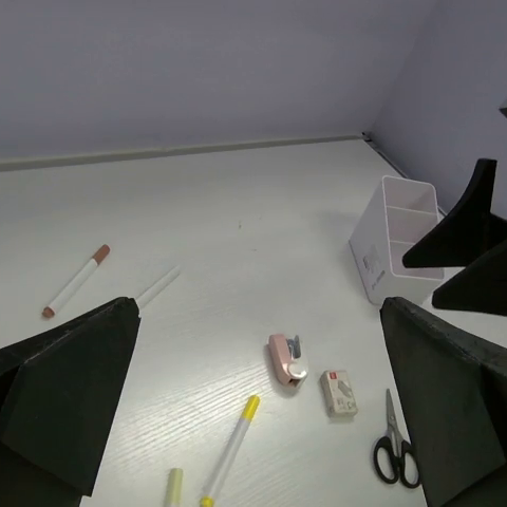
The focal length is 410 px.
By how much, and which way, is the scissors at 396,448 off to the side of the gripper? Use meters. right 0.149 m
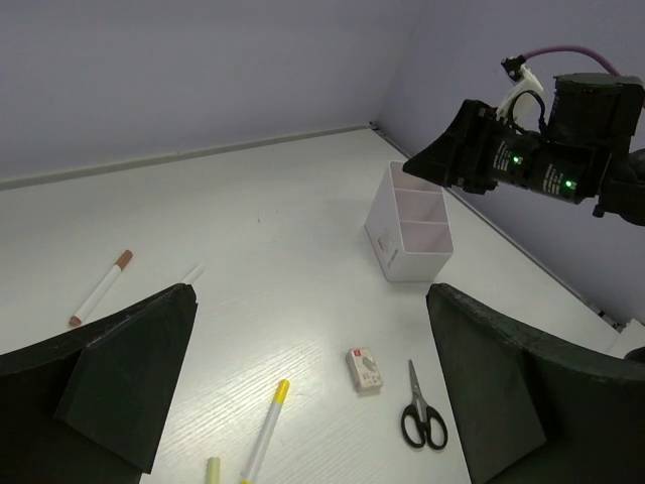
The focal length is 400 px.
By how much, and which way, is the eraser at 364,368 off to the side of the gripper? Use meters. right 0.056 m
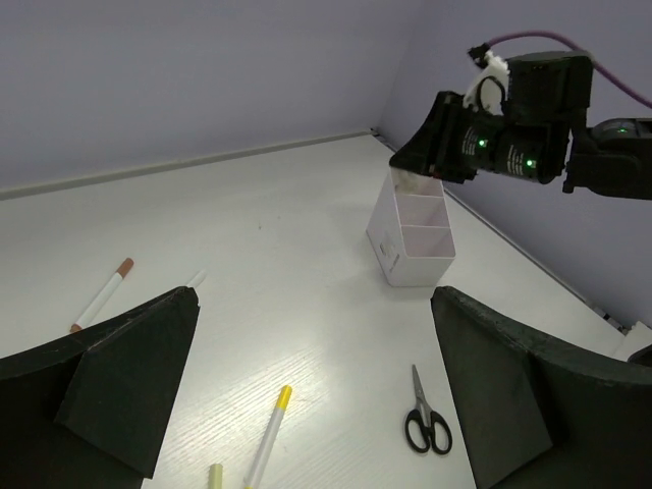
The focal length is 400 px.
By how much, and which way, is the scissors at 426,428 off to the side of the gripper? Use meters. right 0.124 m
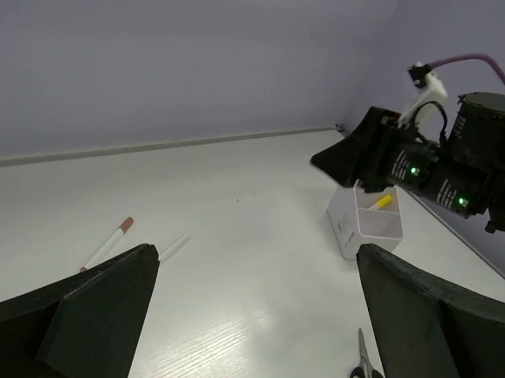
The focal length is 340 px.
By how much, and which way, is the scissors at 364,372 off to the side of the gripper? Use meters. right 0.143 m
